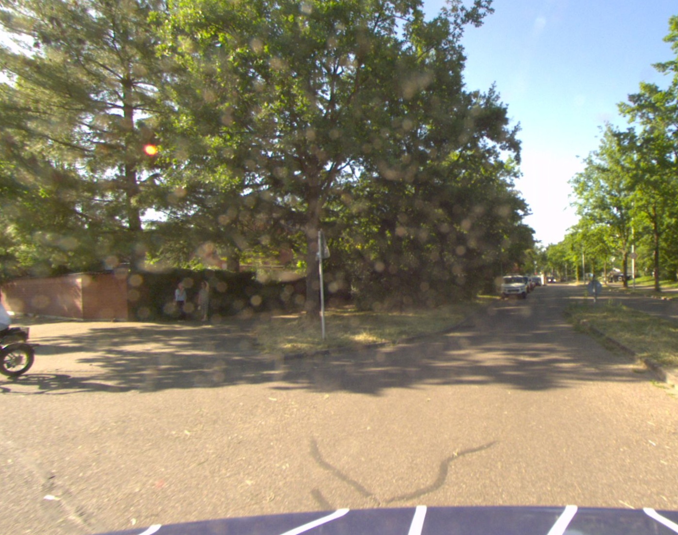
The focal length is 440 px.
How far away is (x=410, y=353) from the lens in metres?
10.1

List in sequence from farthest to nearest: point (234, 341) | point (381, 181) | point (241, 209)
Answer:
1. point (241, 209)
2. point (381, 181)
3. point (234, 341)

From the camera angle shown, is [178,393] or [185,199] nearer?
[178,393]

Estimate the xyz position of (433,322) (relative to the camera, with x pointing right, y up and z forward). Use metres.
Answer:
(3.47, -1.97, 15.49)

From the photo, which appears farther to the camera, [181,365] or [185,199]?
[185,199]

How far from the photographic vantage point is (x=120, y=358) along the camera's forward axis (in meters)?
11.7

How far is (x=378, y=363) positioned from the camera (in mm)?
9186

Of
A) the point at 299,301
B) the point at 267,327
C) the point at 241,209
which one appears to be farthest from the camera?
the point at 299,301

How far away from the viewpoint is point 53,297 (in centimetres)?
2288

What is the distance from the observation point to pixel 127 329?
17344mm

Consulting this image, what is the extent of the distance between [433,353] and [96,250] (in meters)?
11.0

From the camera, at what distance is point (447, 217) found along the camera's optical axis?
1835 centimetres

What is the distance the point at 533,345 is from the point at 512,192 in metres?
23.4

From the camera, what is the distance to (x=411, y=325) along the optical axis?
47.3ft

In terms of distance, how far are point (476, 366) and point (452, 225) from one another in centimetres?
1580

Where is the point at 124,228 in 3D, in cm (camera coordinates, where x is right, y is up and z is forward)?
(-725, 133, 1740)

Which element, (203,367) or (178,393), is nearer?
(178,393)

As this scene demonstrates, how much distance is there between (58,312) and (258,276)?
8.91 meters

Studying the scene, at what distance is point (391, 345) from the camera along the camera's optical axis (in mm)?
10945

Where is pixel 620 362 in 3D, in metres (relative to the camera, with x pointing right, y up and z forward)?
(5.00, -1.68, 7.01)

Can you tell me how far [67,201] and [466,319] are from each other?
1406cm

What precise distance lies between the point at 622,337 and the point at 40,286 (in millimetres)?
25560

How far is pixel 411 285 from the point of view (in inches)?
743
